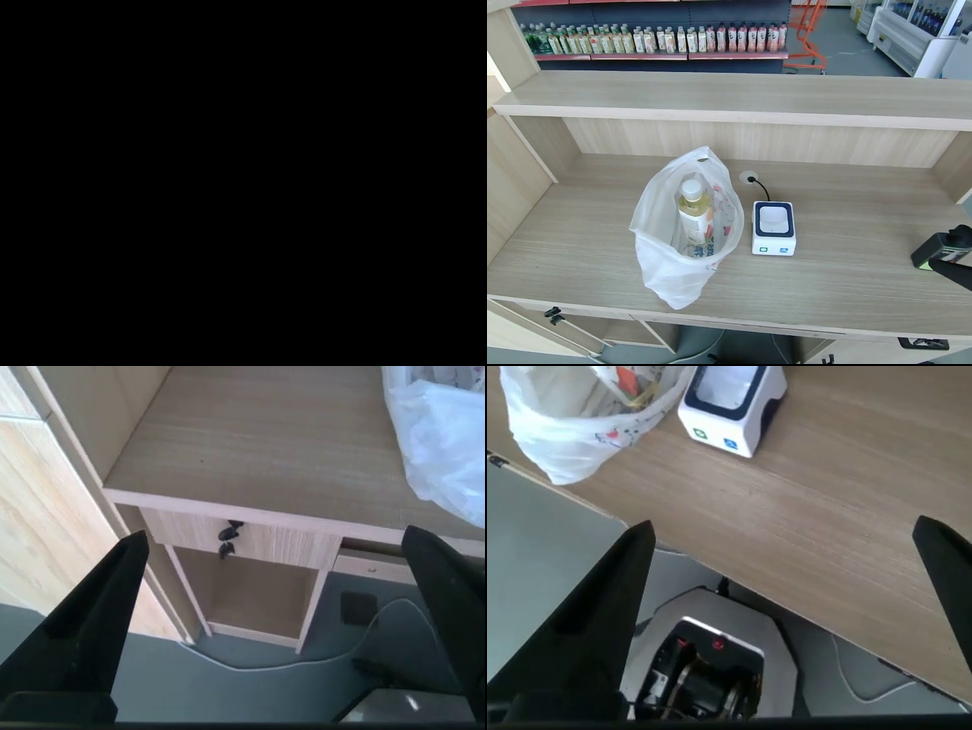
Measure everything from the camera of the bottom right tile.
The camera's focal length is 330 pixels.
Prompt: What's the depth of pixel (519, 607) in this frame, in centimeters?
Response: 145.5 centimeters

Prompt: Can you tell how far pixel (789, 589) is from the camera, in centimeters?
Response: 36.4 centimeters

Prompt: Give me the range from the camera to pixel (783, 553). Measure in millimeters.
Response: 376 millimeters

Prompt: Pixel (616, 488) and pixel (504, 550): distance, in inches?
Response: 54.4 inches

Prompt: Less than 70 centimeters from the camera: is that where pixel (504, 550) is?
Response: No

